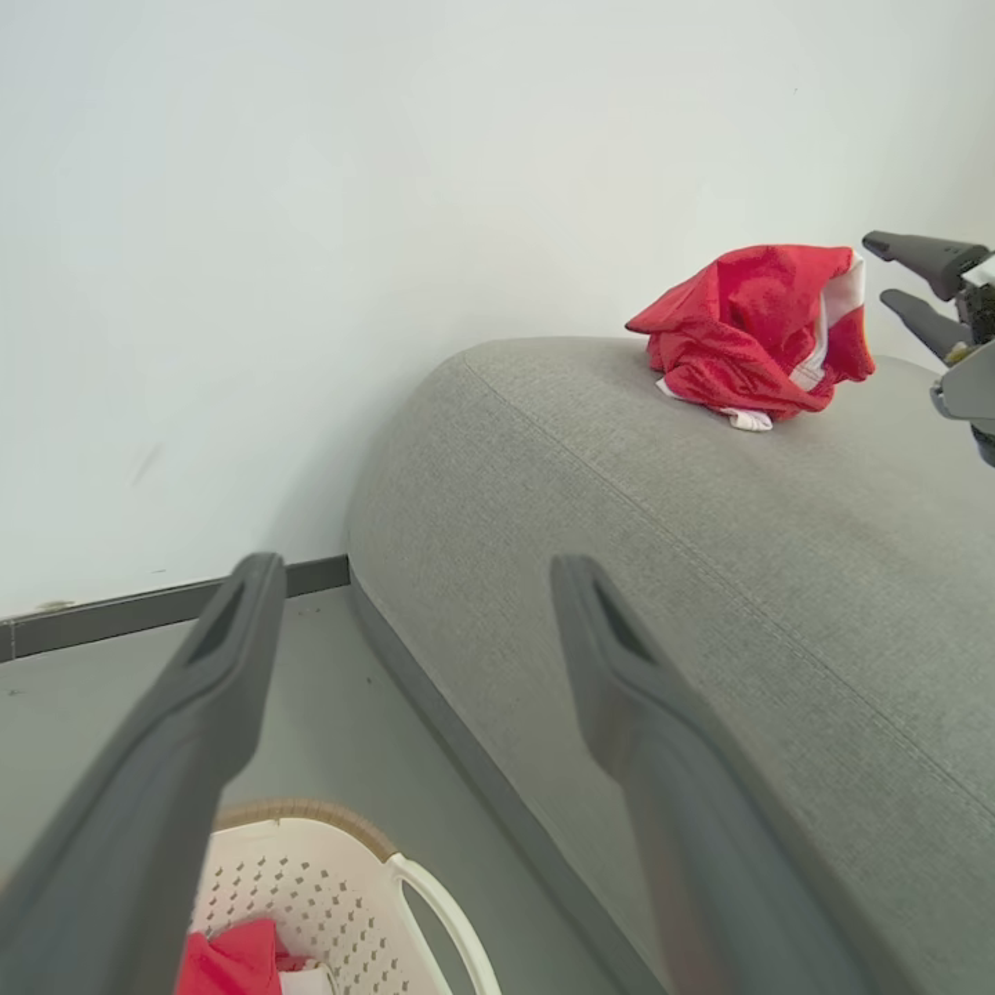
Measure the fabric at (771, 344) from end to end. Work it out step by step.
Physical size ~ 12.5 cm
Endpoints: (722, 255), (809, 411)
Size in the image = sqrt((809 - 722)**2 + (411 - 255)**2) = 179 px
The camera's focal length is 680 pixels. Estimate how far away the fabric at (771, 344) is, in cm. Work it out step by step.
Depth = focal length * physical size / size in the image = 680 * 12.5 / 179 = 47.5 cm
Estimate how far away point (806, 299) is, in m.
0.45
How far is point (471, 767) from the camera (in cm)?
53.1
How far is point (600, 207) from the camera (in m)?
0.60
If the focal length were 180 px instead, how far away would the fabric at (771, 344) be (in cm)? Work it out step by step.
Depth = focal length * physical size / size in the image = 180 * 12.5 / 179 = 12.6 cm
